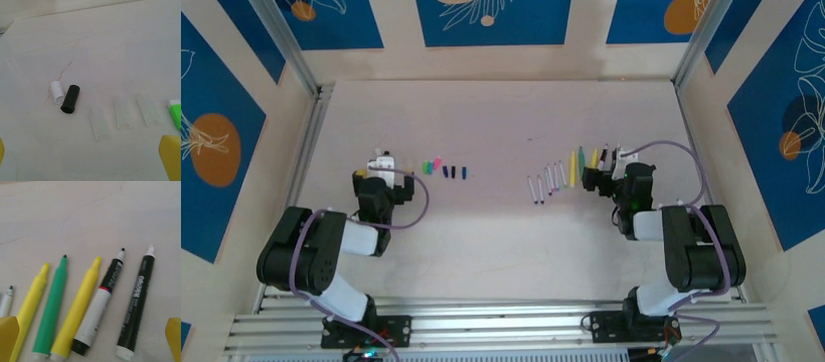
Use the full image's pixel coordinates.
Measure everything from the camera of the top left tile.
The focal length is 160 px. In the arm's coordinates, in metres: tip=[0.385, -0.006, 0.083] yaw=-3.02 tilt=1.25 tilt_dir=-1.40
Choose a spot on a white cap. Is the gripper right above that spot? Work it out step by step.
White cap: pixel (56, 91)
Going straight down, the gripper lands at: (93, 177)
Gap right in the picture ~ -0.040 m
Gap up in the picture ~ 0.101 m
Picture right, in the arm's axes = (cos(yaw), sin(yaw)) = (cos(-3.02), sin(-3.02)) = (-0.993, -0.121)
Picture up, in the arm's axes = (-sin(yaw), cos(yaw)) = (0.121, -0.993)
Move = gap right * picture right + gap up * picture up = -0.040 * (-0.993, -0.121) + 0.101 * (0.121, -0.993) = (0.052, -0.095) m
Goal = tip + move = (0.385, -0.006) + (0.052, -0.095) = (0.437, -0.101) m
Distance to move = sqrt(0.052**2 + (-0.095)**2) = 0.108 m
Lined up (within 0.02 m)? 0.108 >= 0.02, so no
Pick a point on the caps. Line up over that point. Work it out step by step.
Caps: pixel (121, 111)
Going straight down, the gripper lands at: (93, 177)
Gap right in the picture ~ 0.037 m
Gap up in the picture ~ 0.066 m
Picture right, in the arm's axes = (cos(yaw), sin(yaw)) = (cos(-3.02), sin(-3.02)) = (-0.993, -0.121)
Picture up, in the arm's axes = (-sin(yaw), cos(yaw)) = (0.121, -0.993)
Move = gap right * picture right + gap up * picture up = 0.037 * (-0.993, -0.121) + 0.066 * (0.121, -0.993) = (-0.029, -0.070) m
Goal = tip + move = (0.385, -0.006) + (-0.029, -0.070) = (0.356, -0.076) m
Distance to move = sqrt((-0.029)**2 + (-0.070)**2) = 0.076 m
Lined up already (within 0.02 m)? 0.076 >= 0.02, so no
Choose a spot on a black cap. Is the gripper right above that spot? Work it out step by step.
Black cap: pixel (70, 98)
Going straight down, the gripper lands at: (93, 177)
Gap right in the picture ~ -0.021 m
Gap up in the picture ~ 0.085 m
Picture right, in the arm's axes = (cos(yaw), sin(yaw)) = (cos(-3.02), sin(-3.02)) = (-0.993, -0.121)
Picture up, in the arm's axes = (-sin(yaw), cos(yaw)) = (0.121, -0.993)
Move = gap right * picture right + gap up * picture up = -0.021 * (-0.993, -0.121) + 0.085 * (0.121, -0.993) = (0.031, -0.082) m
Goal = tip + move = (0.385, -0.006) + (0.031, -0.082) = (0.416, -0.088) m
Distance to move = sqrt(0.031**2 + (-0.082)**2) = 0.088 m
Lined up (within 0.02 m)? 0.088 >= 0.02, so no
